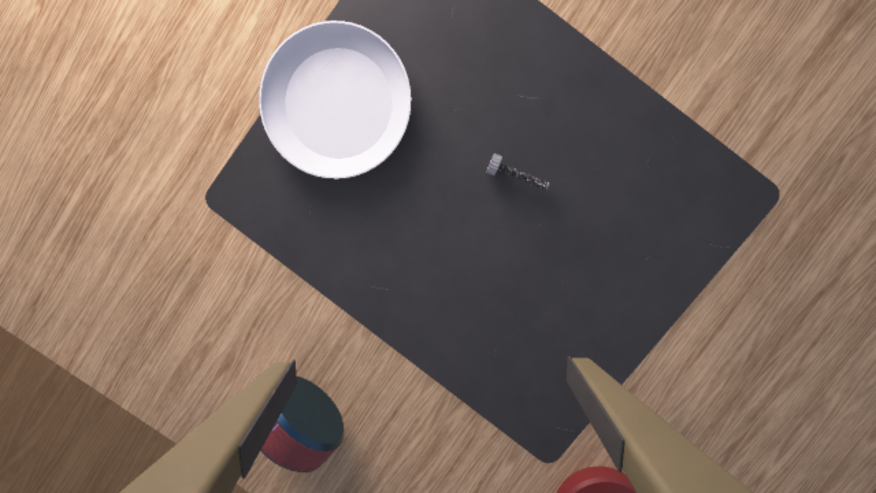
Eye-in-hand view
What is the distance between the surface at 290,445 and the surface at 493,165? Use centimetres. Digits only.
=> 29.0
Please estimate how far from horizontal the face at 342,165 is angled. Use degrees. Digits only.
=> 28
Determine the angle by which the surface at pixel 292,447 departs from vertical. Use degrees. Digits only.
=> 77
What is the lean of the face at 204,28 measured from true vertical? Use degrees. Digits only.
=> 90
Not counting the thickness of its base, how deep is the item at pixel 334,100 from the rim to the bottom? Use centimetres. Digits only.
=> 1.3
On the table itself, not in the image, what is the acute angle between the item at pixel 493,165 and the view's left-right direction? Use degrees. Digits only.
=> 22
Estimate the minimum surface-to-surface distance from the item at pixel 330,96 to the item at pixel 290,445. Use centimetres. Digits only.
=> 18.6
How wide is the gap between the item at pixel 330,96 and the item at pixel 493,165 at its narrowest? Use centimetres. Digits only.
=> 8.1
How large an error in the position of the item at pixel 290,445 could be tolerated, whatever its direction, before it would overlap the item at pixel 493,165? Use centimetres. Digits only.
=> 26.2
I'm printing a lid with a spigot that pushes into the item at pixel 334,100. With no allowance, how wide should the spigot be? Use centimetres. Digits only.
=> 13.5
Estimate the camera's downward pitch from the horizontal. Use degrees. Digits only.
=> 84
